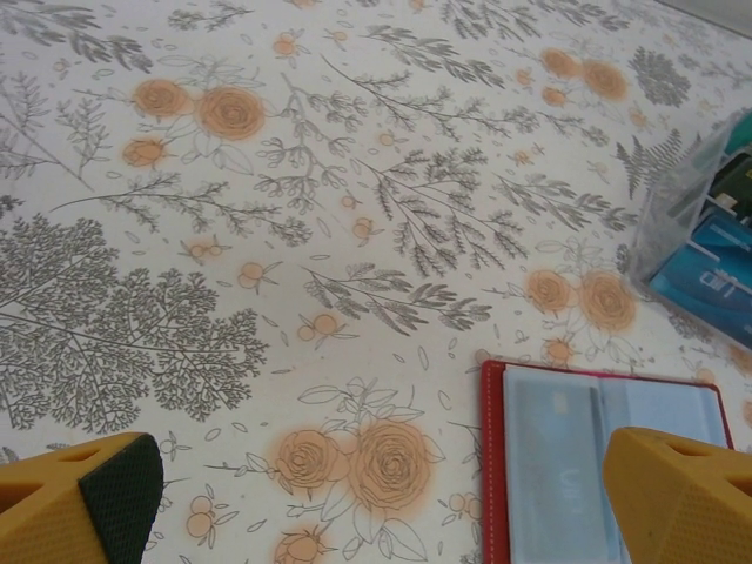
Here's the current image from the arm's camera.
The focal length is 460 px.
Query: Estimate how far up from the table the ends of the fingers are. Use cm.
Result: 14.0 cm
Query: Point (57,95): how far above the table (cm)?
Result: 0.0 cm
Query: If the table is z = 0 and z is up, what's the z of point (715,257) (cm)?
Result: 4.1 cm
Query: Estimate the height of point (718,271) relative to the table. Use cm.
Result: 3.6 cm
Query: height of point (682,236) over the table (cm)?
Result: 4.0 cm
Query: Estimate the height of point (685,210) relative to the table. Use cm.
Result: 4.2 cm
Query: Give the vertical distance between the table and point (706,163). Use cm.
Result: 5.2 cm
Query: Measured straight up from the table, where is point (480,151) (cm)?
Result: 0.0 cm
